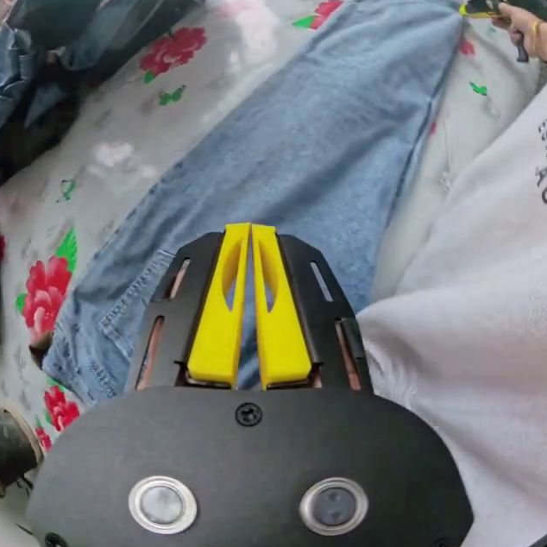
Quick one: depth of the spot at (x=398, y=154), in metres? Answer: Roughly 0.268 metres
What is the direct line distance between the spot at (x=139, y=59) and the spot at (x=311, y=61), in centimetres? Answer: Roughly 36.2 centimetres
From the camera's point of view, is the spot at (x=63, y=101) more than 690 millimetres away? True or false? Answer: False
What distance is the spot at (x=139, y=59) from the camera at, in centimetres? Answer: Roughly 31.6 centimetres
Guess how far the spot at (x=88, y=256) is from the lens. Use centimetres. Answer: Roughly 30.7 centimetres
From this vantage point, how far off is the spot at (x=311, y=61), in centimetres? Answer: Roughly 28.0 centimetres
